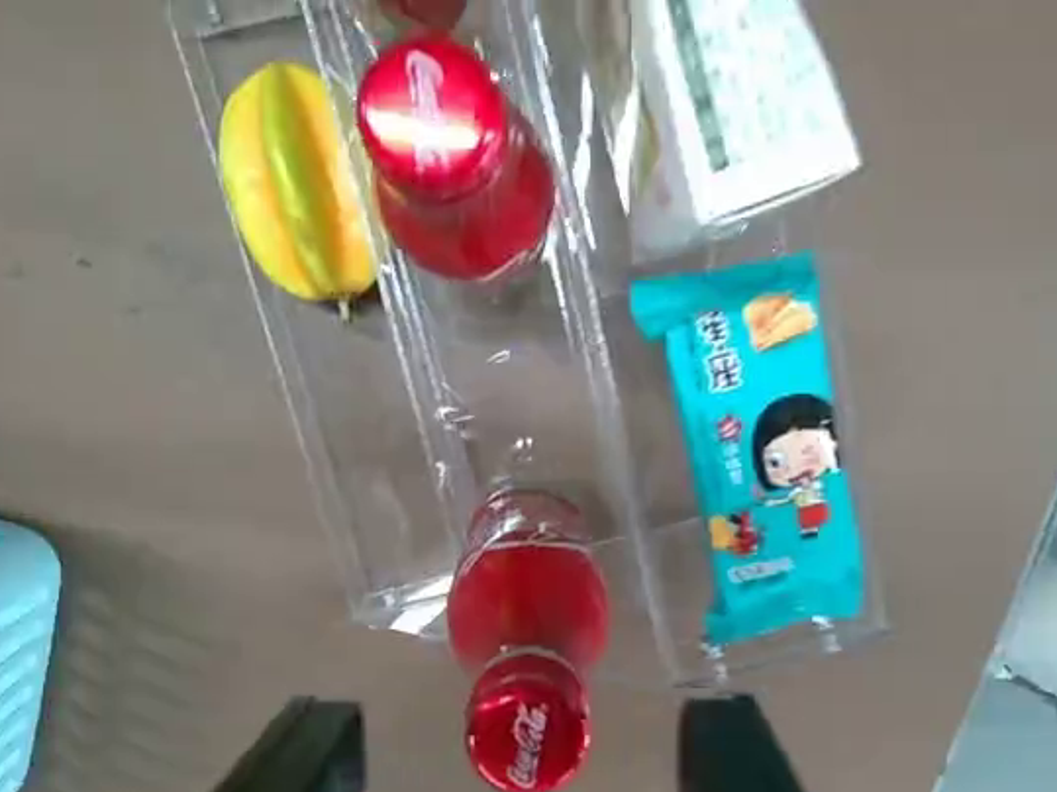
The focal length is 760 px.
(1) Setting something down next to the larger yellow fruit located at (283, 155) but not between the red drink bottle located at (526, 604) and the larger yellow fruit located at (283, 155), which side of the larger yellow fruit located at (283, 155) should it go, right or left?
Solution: left
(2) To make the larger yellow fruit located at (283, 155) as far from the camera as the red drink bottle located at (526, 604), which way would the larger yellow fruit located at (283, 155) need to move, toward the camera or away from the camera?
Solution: toward the camera
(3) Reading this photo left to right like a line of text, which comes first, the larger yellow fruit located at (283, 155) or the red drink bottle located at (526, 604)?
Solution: the larger yellow fruit
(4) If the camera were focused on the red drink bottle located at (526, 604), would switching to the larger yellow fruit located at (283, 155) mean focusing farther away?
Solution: yes
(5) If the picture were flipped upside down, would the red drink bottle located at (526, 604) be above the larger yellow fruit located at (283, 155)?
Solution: yes
